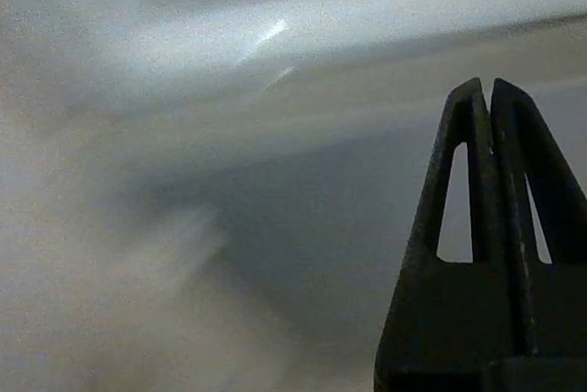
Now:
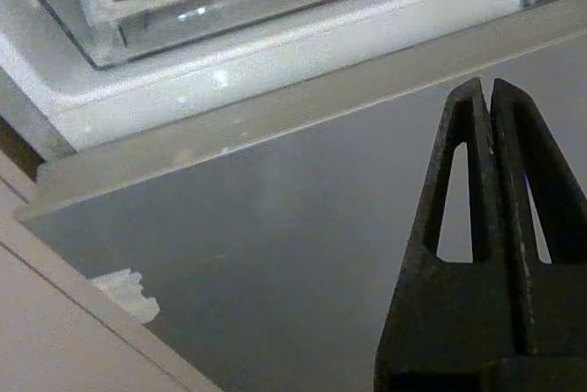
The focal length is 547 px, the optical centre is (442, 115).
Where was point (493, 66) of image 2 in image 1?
out of view
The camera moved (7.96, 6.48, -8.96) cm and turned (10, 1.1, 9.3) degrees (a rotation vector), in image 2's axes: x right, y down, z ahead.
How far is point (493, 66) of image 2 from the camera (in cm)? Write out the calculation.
Match in image 1: out of view, so can't triangulate
Estimated depth ~ 51.9 cm
